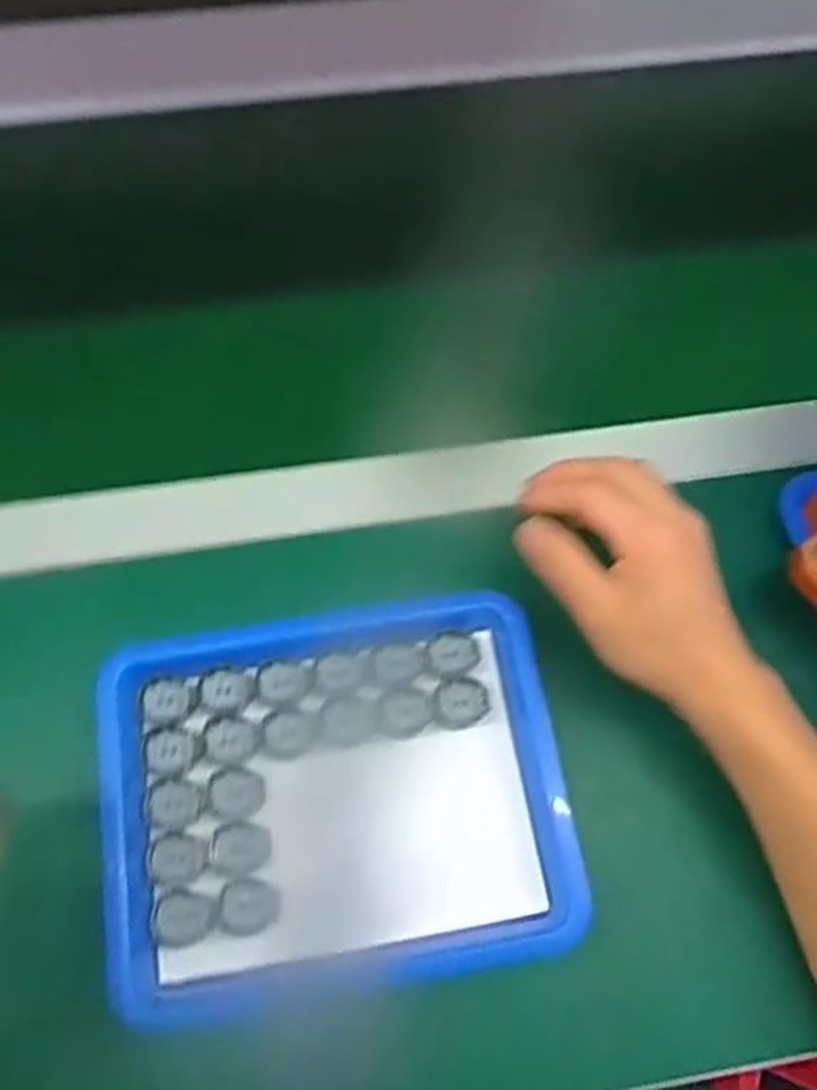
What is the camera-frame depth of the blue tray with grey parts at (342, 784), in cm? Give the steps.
Edge pixels: (102, 849), (563, 771)
True span across the line of sight: about 22.9 cm
Span in pixels = sqrt((563 - 102)^2 + (849 - 771)^2) = 468 px
Focal length: about 860 px
Depth = focal length * true span / span in pixels = 860 * 22.9 / 468 = 42.1 cm
